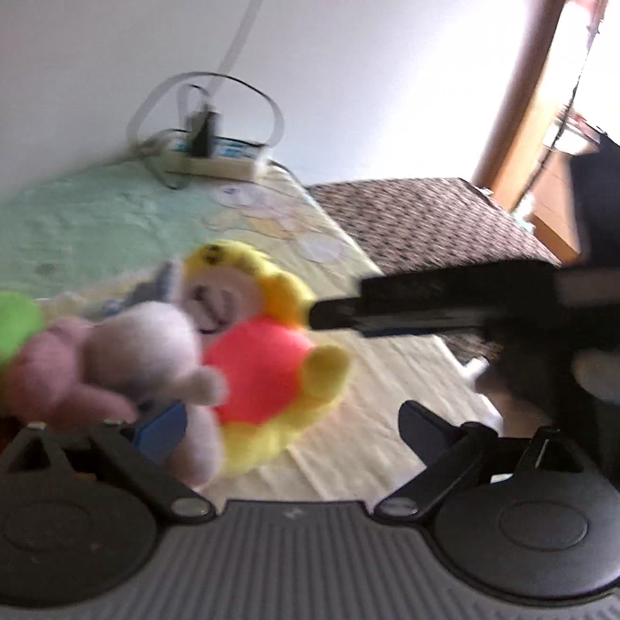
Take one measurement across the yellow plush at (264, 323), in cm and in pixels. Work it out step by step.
True size ≈ 15.9 cm
Edge pixels: (245, 244), (292, 440)
Apparent size = √((292 − 245)² + (440 − 244)²) = 202 px
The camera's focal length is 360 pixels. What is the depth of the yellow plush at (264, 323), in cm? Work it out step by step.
Distance = focal length × true size ÷ apparent size = 360 × 15.9 ÷ 202 = 28.3 cm
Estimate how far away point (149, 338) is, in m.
0.201
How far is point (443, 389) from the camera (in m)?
0.339
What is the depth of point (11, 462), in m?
0.063
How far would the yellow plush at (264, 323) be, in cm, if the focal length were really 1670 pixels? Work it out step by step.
Distance = focal length × true size ÷ apparent size = 1670 × 15.9 ÷ 202 = 131.5 cm
